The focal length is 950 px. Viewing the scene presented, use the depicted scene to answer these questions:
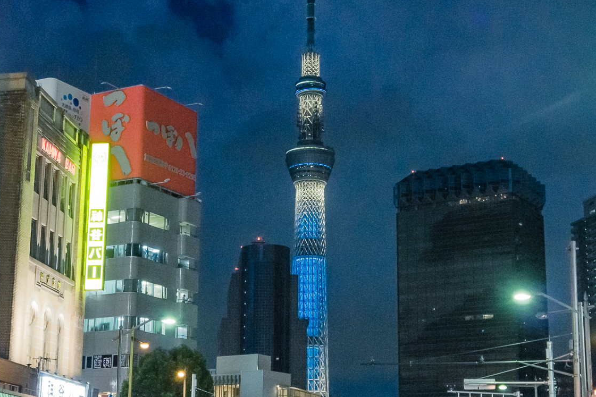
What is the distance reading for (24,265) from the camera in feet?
170

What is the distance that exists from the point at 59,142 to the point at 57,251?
6.66m

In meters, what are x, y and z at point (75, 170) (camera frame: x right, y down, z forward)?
(-14.15, -1.79, 60.23)

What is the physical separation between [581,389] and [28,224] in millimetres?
30200

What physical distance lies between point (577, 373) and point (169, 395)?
4143 centimetres

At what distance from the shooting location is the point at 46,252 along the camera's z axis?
182ft

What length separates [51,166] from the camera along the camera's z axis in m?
56.7

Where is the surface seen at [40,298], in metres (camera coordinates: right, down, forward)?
(-14.76, 5.75, 54.12)

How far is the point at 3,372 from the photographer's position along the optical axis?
1784 inches

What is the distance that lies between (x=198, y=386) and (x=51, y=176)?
81.2 ft

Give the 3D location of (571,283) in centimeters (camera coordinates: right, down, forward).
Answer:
(1103, 343, 3839)

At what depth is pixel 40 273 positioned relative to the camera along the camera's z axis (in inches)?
2136

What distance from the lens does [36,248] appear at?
54.1 metres

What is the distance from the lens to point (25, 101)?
53.1 m

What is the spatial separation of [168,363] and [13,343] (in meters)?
25.7

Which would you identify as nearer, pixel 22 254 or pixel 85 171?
pixel 22 254

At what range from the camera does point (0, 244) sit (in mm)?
51450

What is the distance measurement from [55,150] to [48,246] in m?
5.88

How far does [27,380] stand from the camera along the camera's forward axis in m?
48.7
